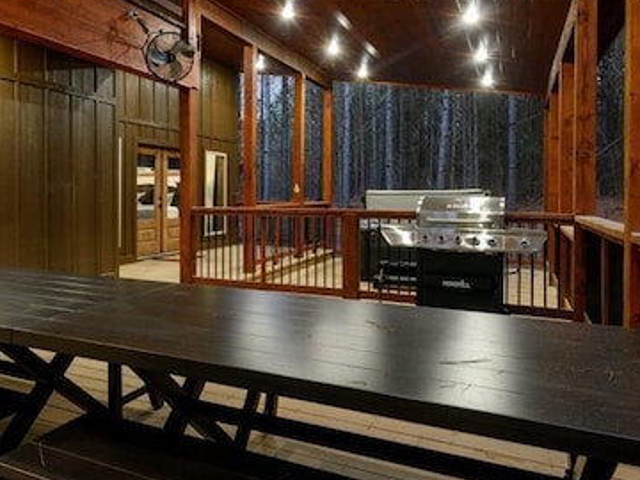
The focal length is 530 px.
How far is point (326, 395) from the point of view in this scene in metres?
1.16

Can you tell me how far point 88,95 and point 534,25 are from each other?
497 centimetres

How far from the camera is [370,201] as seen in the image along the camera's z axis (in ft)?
21.0

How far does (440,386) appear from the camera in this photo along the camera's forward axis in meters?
1.18

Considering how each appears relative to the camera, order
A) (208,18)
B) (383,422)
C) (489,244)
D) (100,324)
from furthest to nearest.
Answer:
1. (208,18)
2. (489,244)
3. (383,422)
4. (100,324)

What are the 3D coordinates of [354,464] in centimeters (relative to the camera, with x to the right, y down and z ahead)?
(12, 90, 227)

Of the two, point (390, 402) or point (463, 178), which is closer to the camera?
point (390, 402)

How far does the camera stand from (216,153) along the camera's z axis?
31.2 feet

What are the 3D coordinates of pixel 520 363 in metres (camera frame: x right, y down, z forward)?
(0.47, 0.29, 1.38)

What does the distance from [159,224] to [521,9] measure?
587 centimetres

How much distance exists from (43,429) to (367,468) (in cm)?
144

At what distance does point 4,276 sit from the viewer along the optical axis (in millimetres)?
2380

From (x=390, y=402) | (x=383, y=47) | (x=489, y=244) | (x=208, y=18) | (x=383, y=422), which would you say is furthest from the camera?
(x=383, y=47)

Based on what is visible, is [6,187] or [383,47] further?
[383,47]

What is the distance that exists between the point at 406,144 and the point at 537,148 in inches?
145

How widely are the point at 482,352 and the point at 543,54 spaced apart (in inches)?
261

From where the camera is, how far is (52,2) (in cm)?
346

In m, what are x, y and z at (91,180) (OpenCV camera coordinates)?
(-2.72, -0.71, 5.95)

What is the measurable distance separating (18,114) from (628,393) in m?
5.39

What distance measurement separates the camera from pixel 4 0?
3.06 meters

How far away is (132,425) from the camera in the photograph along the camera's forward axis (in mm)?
1629

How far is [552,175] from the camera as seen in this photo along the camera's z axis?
7820 millimetres

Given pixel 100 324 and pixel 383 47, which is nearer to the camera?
pixel 100 324
